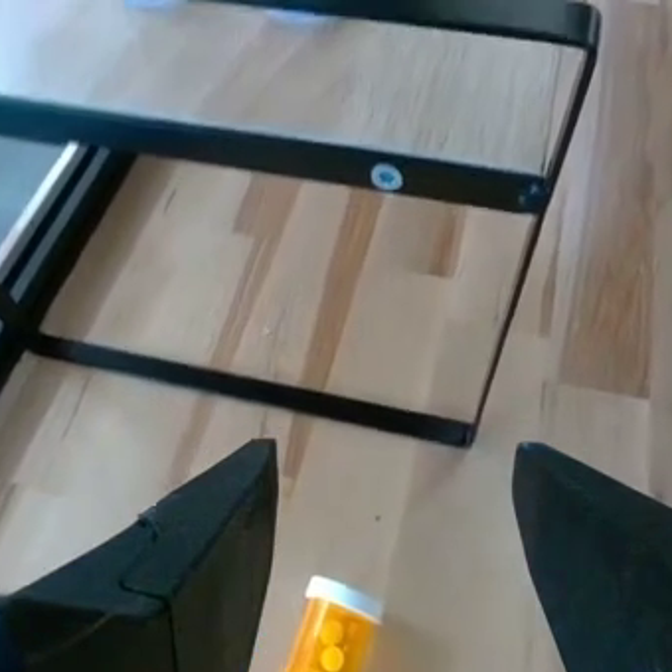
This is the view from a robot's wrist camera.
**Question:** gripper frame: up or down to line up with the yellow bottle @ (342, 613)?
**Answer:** The gripper should go down.

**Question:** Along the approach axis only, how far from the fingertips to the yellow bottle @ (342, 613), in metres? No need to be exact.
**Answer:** About 0.07 metres, forward only.

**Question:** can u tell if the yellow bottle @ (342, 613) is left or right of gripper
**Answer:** Left, as far as I can tell.

